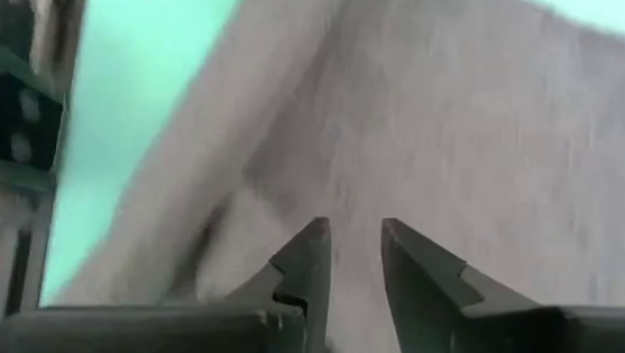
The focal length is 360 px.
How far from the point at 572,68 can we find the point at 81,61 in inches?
10.72

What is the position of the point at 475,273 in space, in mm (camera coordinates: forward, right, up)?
(70, 32, -19)

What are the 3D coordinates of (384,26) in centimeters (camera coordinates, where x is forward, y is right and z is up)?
(20.6, 4.1, 8.6)

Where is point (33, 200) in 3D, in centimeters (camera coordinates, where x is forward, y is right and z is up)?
(17.4, -13.2, -1.1)

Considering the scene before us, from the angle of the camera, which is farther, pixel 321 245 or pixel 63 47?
pixel 63 47

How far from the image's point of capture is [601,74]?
0.206 m

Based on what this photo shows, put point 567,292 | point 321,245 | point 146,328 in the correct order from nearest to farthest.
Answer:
point 146,328 → point 321,245 → point 567,292

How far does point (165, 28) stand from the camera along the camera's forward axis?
197 millimetres

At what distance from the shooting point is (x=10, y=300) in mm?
166

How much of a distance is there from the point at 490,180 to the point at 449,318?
0.148 m

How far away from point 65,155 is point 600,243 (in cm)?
27.7

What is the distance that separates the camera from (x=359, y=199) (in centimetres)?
18.7

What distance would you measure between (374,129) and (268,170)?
0.060m

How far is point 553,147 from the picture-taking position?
195 mm

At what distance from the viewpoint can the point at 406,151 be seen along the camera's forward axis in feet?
0.632

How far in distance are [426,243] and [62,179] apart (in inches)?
6.89

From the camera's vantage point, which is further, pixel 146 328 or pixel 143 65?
pixel 143 65

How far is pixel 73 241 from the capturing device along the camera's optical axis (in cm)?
17.3

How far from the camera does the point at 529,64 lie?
0.671ft

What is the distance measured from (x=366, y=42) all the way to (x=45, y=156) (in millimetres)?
171

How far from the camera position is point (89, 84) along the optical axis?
0.187 m

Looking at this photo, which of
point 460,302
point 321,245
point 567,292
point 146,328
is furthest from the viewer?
point 567,292

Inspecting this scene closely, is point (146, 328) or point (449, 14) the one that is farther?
point (449, 14)
